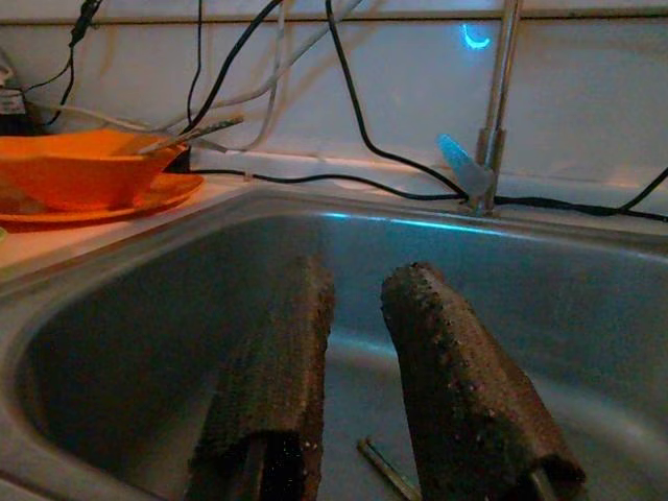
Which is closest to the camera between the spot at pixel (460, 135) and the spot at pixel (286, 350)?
The spot at pixel (286, 350).
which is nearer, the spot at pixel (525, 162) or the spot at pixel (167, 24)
The spot at pixel (525, 162).
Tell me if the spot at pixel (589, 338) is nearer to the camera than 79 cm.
Yes.
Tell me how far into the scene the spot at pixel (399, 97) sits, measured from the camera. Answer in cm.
47.8 cm.
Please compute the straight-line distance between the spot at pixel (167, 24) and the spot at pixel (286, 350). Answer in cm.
59.0 cm.
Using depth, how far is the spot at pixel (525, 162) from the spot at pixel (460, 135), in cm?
7.7 cm.
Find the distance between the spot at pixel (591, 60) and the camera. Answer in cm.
40.9 cm.
